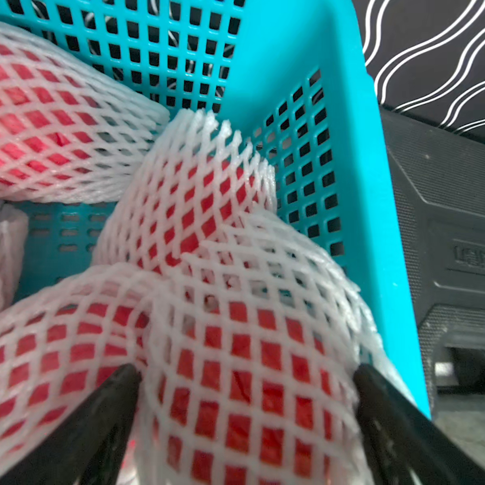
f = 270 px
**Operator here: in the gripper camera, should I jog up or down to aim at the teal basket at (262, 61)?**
up

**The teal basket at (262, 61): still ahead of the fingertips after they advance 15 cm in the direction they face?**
no

